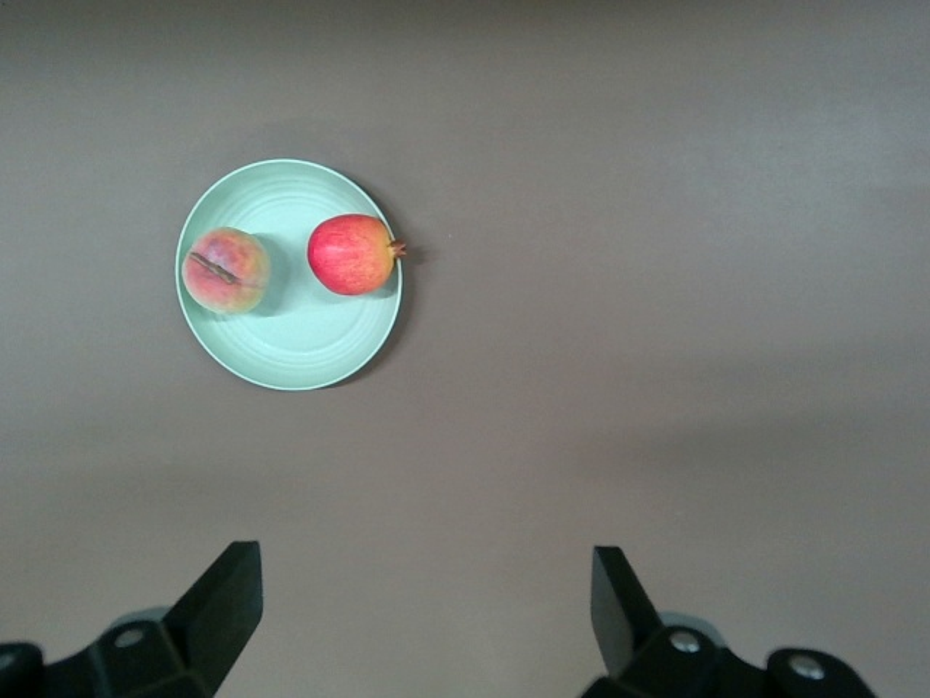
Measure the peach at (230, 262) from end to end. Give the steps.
True span ≈ 8.0 cm
Edges: (208, 308), (245, 233)
Span in pixels = sqrt((245 - 208)^2 + (308 - 233)^2) = 84 px
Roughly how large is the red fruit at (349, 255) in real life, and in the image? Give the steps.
True span ≈ 7.8 cm
Edges: (322, 283), (383, 222)
Span in pixels = sqrt((383 - 322)^2 + (283 - 222)^2) = 86 px
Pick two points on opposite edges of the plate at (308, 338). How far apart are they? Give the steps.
True span ≈ 22.7 cm
Edges: (289, 160), (289, 388)
Span in pixels = 388 - 160 = 228 px
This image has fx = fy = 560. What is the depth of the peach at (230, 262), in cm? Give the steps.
Distance = focal length * true span / span in pixels = 560 * 8.0 / 84 = 53.3 cm
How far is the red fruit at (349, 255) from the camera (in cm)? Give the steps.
Distance = focal length * true span / span in pixels = 560 * 7.8 / 86 = 50.8 cm
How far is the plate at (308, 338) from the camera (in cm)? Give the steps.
Distance = focal length * true span / span in pixels = 560 * 22.7 / 228 = 55.8 cm
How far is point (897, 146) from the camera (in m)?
0.539
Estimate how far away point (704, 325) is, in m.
0.571
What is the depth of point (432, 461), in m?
0.603
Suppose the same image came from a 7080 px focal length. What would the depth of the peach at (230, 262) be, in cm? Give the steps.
Distance = focal length * true span / span in pixels = 7080 * 8.0 / 84 = 674.3 cm
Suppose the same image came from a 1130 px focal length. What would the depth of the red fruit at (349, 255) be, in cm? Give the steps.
Distance = focal length * true span / span in pixels = 1130 * 7.8 / 86 = 102.5 cm
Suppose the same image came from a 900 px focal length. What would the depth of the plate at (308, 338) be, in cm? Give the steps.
Distance = focal length * true span / span in pixels = 900 * 22.7 / 228 = 89.6 cm
